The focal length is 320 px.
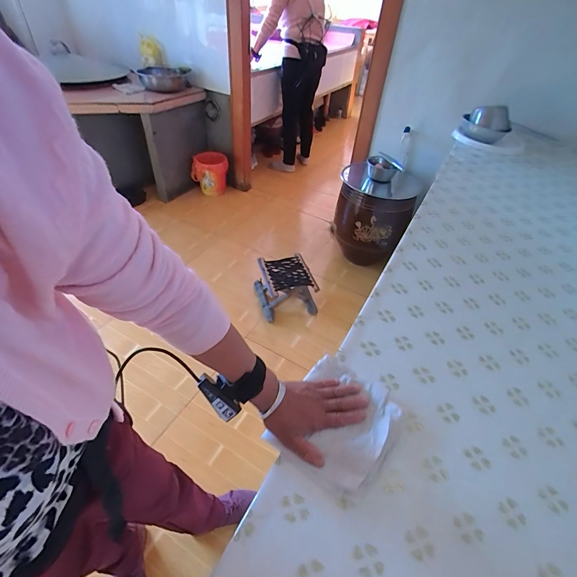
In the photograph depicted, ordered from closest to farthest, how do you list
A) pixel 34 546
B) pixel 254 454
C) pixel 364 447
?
pixel 34 546
pixel 364 447
pixel 254 454

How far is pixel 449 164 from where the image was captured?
1.248 m

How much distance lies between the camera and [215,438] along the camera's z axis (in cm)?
121.7

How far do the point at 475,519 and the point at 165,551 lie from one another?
0.965 metres

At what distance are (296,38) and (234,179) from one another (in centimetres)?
104.5

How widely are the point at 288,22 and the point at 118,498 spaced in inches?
107.69

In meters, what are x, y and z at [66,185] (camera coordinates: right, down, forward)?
(-0.123, -0.057, 0.180)

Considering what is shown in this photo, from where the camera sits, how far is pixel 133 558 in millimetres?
859

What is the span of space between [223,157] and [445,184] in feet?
5.362

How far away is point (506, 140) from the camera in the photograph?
58.20 inches

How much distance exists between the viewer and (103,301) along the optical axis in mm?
276

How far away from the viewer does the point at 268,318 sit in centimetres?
168.9

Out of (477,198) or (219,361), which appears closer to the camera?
(219,361)

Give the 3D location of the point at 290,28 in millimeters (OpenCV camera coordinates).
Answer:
(14, -1816, 2262)

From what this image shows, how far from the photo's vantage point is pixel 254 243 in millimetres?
2153

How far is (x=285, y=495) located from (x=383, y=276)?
490 millimetres

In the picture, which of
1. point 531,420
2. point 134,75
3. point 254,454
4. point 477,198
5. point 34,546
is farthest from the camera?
point 134,75

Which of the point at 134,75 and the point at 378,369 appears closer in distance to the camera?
the point at 378,369

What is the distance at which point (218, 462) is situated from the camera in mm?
1167

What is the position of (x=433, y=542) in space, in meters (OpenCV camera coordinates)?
(0.176, 0.310, 0.394)

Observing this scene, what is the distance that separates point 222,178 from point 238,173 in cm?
21.0

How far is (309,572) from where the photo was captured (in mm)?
366
